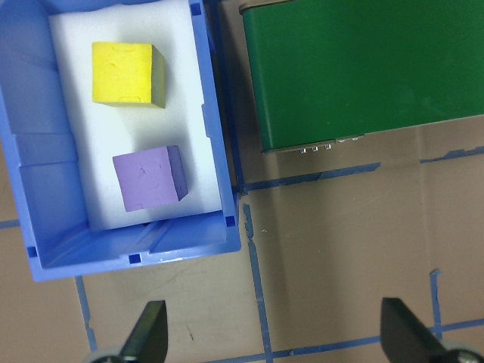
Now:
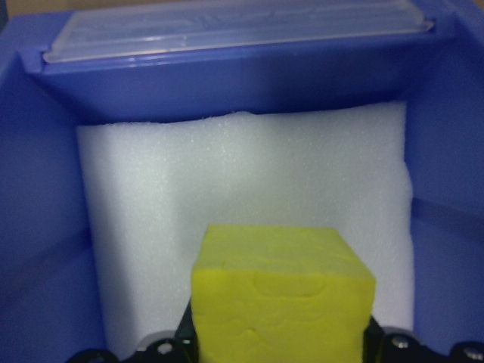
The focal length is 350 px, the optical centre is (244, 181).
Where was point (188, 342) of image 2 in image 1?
on the gripper
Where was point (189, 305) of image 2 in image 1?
on the gripper
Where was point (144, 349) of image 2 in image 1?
on the gripper
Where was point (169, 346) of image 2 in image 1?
on the gripper
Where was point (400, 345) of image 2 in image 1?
on the gripper
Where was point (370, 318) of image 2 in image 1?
on the gripper
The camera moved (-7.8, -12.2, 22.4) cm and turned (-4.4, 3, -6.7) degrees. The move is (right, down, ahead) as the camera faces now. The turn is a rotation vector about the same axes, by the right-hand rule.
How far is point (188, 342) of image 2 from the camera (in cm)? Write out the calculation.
Same point in image 1: it moves with the camera, so can't triangulate
Depth by eye ≈ 11.6 cm
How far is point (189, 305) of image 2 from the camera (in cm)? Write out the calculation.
Same point in image 1: it moves with the camera, so can't triangulate
Depth by eye ≈ 13.3 cm
